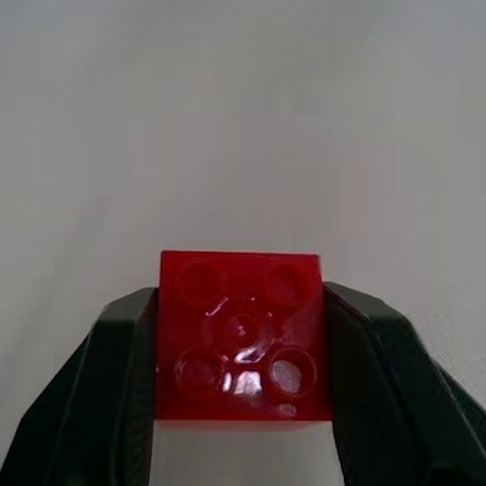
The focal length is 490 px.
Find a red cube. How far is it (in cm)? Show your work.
Position in the image: (243, 337)
Edge pixels: (242, 421), (244, 254)
Size in the image = √((244 - 242)² + (421 - 254)²) = 167 px
Actual size ≈ 3.0 cm
Distance = focal length · actual size / size in the image = 490 · 3.0 / 167 = 8.8 cm
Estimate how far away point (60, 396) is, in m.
0.065
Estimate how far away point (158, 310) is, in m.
0.090
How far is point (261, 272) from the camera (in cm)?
9.2
